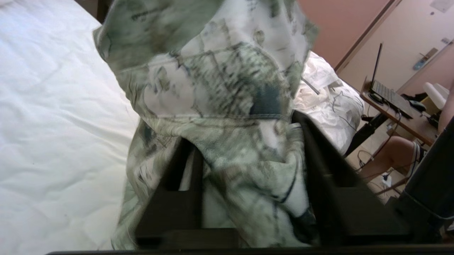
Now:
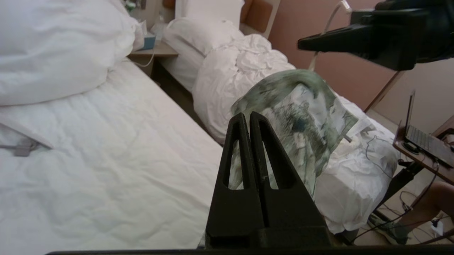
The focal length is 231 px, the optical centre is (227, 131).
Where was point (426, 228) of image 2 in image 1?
[378, 182]
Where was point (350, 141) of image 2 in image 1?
[318, 93]
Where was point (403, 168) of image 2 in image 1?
[366, 122]
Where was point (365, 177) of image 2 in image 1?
[331, 129]
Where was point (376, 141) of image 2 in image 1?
[342, 97]
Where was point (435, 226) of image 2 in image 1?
[385, 179]
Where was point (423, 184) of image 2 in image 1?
[377, 144]
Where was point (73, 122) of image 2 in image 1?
out of view
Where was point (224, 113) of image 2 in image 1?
hidden
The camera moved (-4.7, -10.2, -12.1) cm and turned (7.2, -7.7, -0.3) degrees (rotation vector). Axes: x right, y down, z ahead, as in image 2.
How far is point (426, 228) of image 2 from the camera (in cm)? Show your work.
In image 1: (378, 182)
Lens distortion: small
Corrected for the turn = (378, 182) rotated by (-7.2, 7.7, 0.3) degrees = (434, 222)
Parallax in x = 434 - 426 = 8 px, too small to triangulate
Estimated depth ≈ 189.3 cm
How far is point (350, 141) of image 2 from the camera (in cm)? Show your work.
In image 1: (318, 93)
Lens distortion: small
Corrected for the turn = (318, 93) rotated by (-7.2, 7.7, 0.3) degrees = (355, 121)
Parallax in y = 121 - 141 = -20 px
Pixels from centre = 121 - 131 = -10 px
Depth = (focal length * move down - pixels from centre * move ahead) / parallax = (231 * (-10.2) - (-10) * (-12.1)) / (-20) = (-2356.2 - 121) / (-20) = -2477.2 / (-20) = 123.9 cm
